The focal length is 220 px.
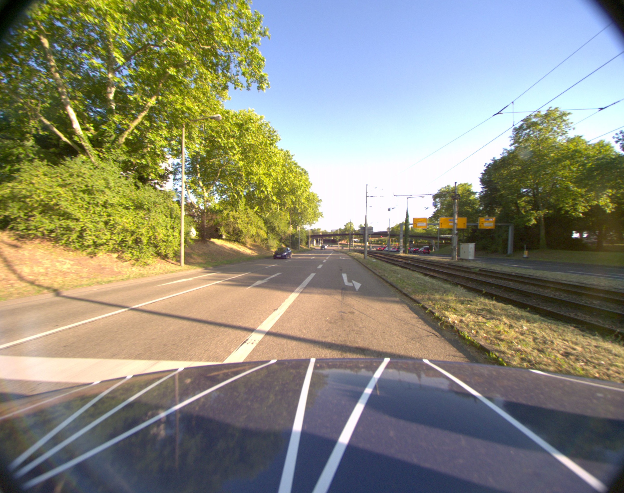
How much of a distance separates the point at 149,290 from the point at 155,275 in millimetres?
3620

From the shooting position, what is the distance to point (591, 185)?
74.6 ft

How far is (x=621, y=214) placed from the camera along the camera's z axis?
35.4 m

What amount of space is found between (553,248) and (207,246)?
5207 centimetres

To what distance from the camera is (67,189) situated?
410 inches

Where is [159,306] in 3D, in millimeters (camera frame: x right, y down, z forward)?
(-4420, 1659, 6309)

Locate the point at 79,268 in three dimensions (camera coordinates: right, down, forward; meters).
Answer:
(-11.39, 0.94, 10.65)

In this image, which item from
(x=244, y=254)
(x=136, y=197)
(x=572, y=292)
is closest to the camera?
(x=572, y=292)

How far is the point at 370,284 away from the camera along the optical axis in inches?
379

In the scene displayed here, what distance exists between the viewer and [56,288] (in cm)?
792

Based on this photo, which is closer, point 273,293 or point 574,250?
point 273,293

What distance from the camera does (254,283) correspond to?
10037 millimetres

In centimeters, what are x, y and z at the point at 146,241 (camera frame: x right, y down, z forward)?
(-973, -45, 1277)

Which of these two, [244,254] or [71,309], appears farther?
[244,254]

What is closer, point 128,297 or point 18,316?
point 18,316

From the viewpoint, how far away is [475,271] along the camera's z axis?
46.2 ft

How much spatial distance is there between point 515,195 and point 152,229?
2235 inches

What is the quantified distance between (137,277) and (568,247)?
56542mm

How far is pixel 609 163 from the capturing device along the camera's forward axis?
70.5ft

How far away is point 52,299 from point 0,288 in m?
2.36

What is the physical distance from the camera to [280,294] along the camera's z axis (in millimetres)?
7786

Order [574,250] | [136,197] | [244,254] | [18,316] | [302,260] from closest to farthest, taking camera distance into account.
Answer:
[18,316], [136,197], [302,260], [244,254], [574,250]

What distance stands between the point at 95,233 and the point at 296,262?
49.2ft
